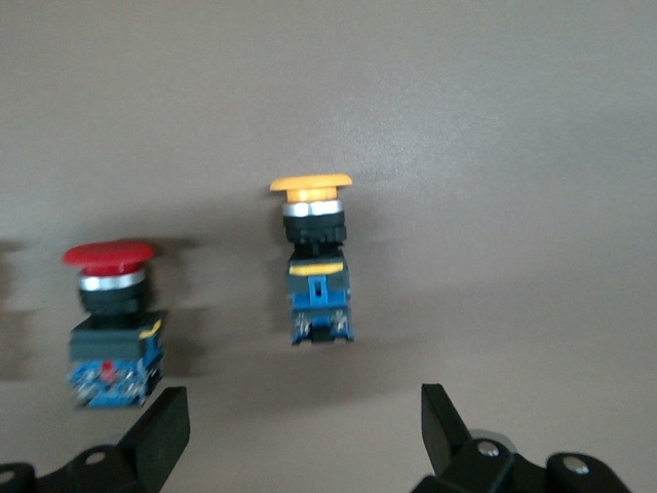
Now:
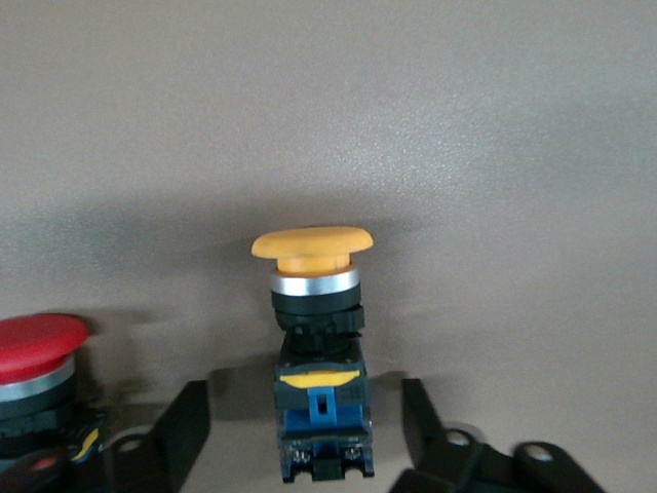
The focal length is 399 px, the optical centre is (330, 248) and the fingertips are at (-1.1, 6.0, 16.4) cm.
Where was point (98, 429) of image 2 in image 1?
[160, 320]
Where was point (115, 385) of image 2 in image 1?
[170, 294]
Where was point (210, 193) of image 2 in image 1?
[239, 153]
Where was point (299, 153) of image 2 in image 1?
[301, 124]
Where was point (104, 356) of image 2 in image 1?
[162, 273]
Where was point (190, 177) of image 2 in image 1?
[224, 141]
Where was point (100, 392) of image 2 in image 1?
[160, 298]
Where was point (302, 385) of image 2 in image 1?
[304, 273]
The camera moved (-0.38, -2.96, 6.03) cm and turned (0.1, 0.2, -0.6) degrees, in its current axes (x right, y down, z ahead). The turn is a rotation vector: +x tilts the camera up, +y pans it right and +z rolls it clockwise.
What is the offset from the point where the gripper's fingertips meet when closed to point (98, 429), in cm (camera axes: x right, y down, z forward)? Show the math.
In image 1: (160, 320)
Lens distortion: small
Corrected for the turn = (160, 320) rotated by (-0.1, -0.2, 0.6) degrees = (158, 319)
Shift in y = 319 − 429 = -110 px
Pixels from centre = 319 − 248 = 71 px
Depth = (focal length × move down − pixels from centre × move ahead) ÷ shift = (399 × (-2.96) − 71 × 6.03) ÷ (-110) = (-1181.04 − 428.13) ÷ (-110) = -1609.17 ÷ (-110) = 14.6 cm
Right of the camera = (x − centre x) × depth ÷ focal length = (98 − 330) × 14.6 ÷ 399 = -8.5 cm
Down from the camera = (y − centre y) × depth ÷ focal length = (429 − 248) × 14.6 ÷ 399 = 6.6 cm
From the fingertips = (right, down, depth) − fingertips = (-8.5, 6.6, 14.6) − (-1.1, 6.0, 16.4) = (-7.4, 0.6, -1.8) cm
Between the fingers? no
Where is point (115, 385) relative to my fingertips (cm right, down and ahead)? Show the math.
In image 1: (170, 294)
Lens distortion: small
Corrected for the turn = (170, 294) rotated by (-0.1, -0.2, 0.6) degrees = (168, 293)
Shift in y = 293 − 385 = -92 px
Pixels from centre = 293 − 248 = 45 px
Depth = (focal length × move down − pixels from centre × move ahead) ÷ shift = (399 × (-2.96) − 45 × 6.03) ÷ (-92) = (-1181.04 − 271.35) ÷ (-92) = -1452.39 ÷ (-92) = 15.8 cm
Right of the camera = (x − centre x) × depth ÷ focal length = (115 − 330) × 15.8 ÷ 399 = -8.5 cm
Down from the camera = (y − centre y) × depth ÷ focal length = (385 − 248) × 15.8 ÷ 399 = 5.4 cm
From the fingertips = (right, down, depth) − fingertips = (-8.5, 5.4, 15.8) − (-1.1, 6.0, 16.4) = (-7.4, -0.6, -0.6) cm
Between the fingers? no
